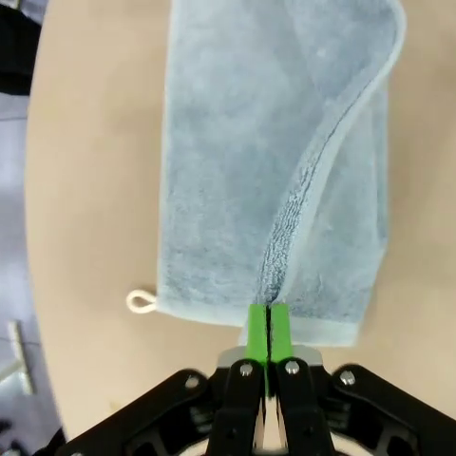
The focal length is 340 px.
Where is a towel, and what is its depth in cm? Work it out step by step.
Pixel: (274, 168)
Opposite edges: (162, 152), (385, 175)
Size in pixels = √((385 - 162)² + (175 - 152)²) = 224 px
Actual size ≈ 18.2 cm
Depth = focal length × actual size / size in pixels = 340 × 18.2 / 224 = 27.6 cm
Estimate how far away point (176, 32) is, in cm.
25.4
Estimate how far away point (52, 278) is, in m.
0.316
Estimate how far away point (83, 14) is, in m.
0.261
